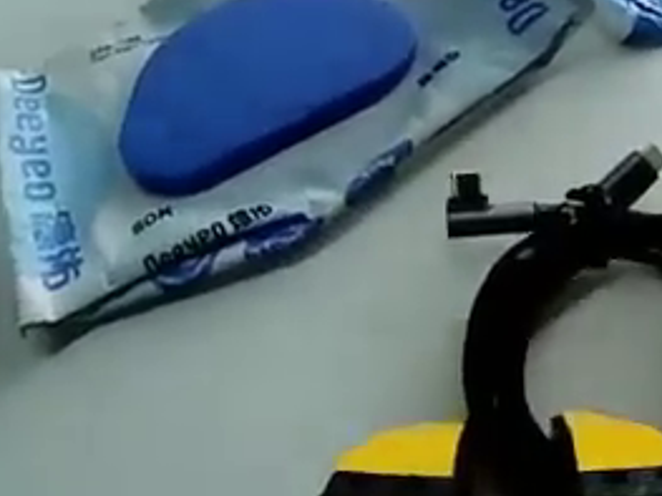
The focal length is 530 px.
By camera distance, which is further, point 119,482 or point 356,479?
point 119,482

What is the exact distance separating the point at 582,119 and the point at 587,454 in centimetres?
12.2

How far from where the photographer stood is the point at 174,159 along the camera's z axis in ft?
0.542

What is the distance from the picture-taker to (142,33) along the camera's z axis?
197 mm

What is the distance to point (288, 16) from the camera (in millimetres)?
185

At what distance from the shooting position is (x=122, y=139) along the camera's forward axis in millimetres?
172

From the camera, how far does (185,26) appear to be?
0.191 meters

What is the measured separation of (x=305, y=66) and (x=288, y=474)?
4.95 inches

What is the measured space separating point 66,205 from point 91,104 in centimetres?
4.2

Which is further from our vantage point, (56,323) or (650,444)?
(56,323)

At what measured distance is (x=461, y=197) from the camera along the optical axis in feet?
0.465

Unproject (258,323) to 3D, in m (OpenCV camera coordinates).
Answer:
(-0.021, 0.021, 0.150)

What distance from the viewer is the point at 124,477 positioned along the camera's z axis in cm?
13.7

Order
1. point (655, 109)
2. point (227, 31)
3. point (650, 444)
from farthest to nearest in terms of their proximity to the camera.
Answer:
point (227, 31)
point (655, 109)
point (650, 444)

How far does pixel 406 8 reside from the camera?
184mm

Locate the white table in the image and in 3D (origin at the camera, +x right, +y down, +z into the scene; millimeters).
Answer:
[147,406], at (-56, 45, 145)

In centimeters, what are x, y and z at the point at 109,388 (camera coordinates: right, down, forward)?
(-6.9, 4.2, 14.8)

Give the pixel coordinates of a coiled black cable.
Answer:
(650, 305)

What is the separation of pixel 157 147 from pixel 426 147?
0.089 metres
